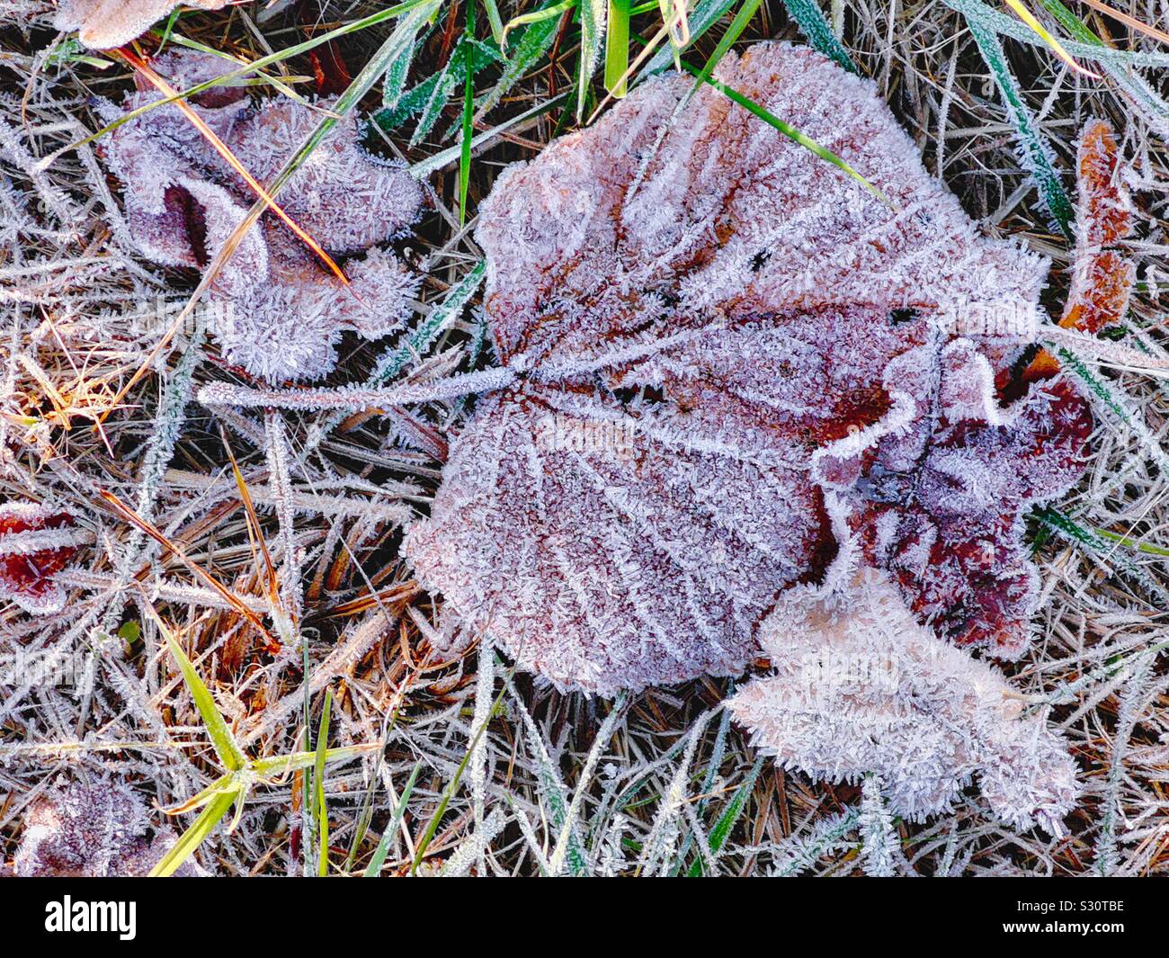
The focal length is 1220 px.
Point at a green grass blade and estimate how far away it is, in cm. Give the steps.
Location: (1025, 129)
Endpoints: (977, 19), (1072, 237)
Apparent size = sqrt((1072 - 977)^2 + (237 - 19)^2) = 238 px
Real size: about 3.2 cm
Depth = focal length * real size / apparent size = 1220 * 3.2 / 238 = 16.4 cm
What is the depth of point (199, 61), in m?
0.16
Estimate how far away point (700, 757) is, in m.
0.17
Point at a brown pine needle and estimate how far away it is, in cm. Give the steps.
Location: (182, 559)
Endpoints: (101, 489), (273, 643)
Apparent size = sqrt((273 - 101)^2 + (643 - 489)^2) = 231 px
Real size: about 3.1 cm
Depth = focal length * real size / apparent size = 1220 * 3.1 / 231 = 16.4 cm
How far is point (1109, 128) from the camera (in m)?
0.16
